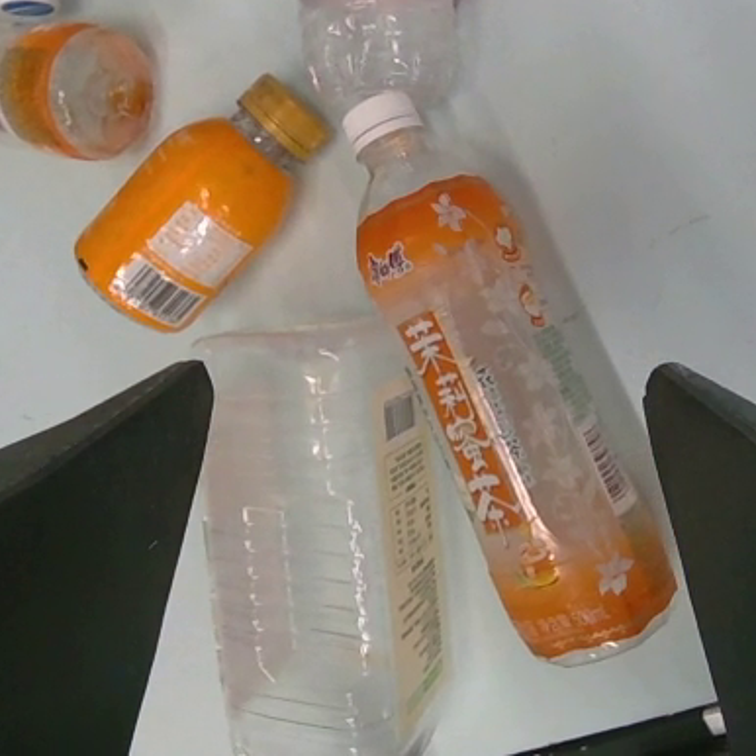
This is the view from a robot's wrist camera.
**Question:** Longest side of the orange bottle at pixel (x=208, y=198) — how long? Use inches. Use a full sentence.
**Answer:** The object referred to as the orange bottle at pixel (x=208, y=198) is roughly 4.5 inches long.

**Question:** Can you estimate how wide the orange bottle at pixel (x=208, y=198) actually is? Use inches. Use a full sentence.
**Answer:** For the orange bottle at pixel (x=208, y=198), the width is 2.3 inches.

**Question:** I want to know how far the orange bottle at pixel (x=208, y=198) is from the orange-labelled bottle at pixel (x=59, y=89). Use inches. Use a full sentence.
**Answer:** As the crow flies, the orange bottle at pixel (x=208, y=198) to the orange-labelled bottle at pixel (x=59, y=89) is 3.8 inches.

